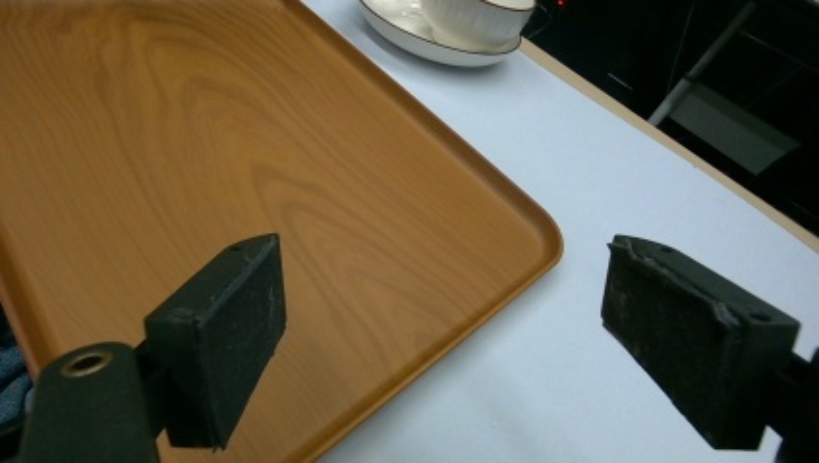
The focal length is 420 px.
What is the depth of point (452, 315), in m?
0.222
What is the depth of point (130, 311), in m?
0.178
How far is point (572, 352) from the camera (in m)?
0.230
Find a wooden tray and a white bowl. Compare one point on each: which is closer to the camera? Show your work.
Wooden tray: pixel (205, 128), depth ≈ 26.3 cm
White bowl: pixel (476, 24), depth ≈ 37.9 cm
Depths: 26.3 < 37.9
Closer: wooden tray
